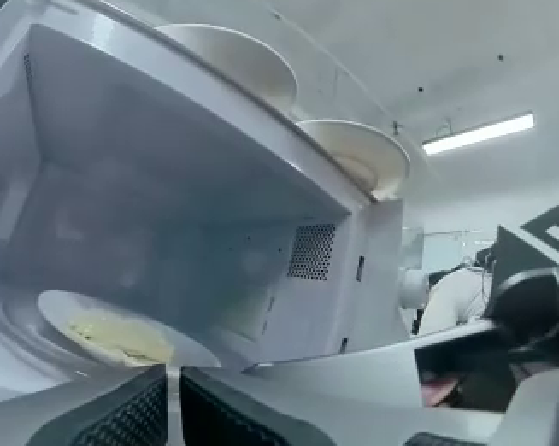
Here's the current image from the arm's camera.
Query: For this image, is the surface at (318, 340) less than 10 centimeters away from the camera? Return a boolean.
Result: False
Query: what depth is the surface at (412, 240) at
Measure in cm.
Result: 27.7 centimeters.
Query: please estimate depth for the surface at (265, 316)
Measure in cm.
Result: 26.7 centimeters.
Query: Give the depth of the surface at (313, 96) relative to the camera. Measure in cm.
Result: 293.5 centimeters.
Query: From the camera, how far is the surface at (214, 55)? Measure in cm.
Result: 14.3 centimeters.
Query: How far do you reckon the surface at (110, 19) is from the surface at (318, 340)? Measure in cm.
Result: 27.6 centimeters.
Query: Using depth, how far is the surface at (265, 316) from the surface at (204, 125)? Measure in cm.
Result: 19.9 centimeters.
